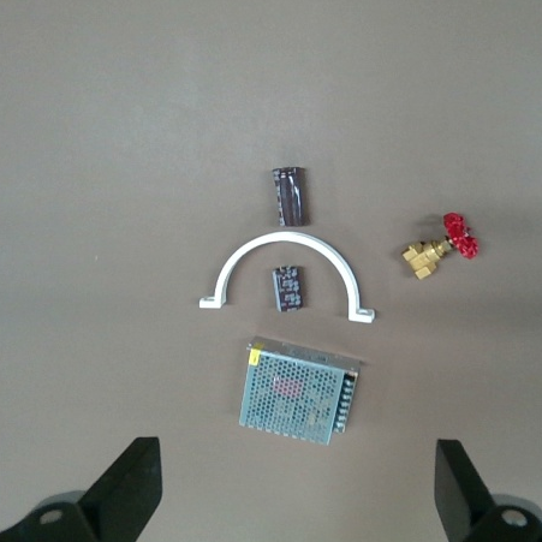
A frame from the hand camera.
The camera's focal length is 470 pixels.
Right or left — which way should the gripper go to back away from the brass fitting?
Left
Is the white arc-shaped bracket within the 70 centimeters mark from the gripper's fingertips when measured in a straight line? Write 1 for yes and 0 for no.
1
What's the vertical direction in the image for the gripper to approach the brass fitting?
Up
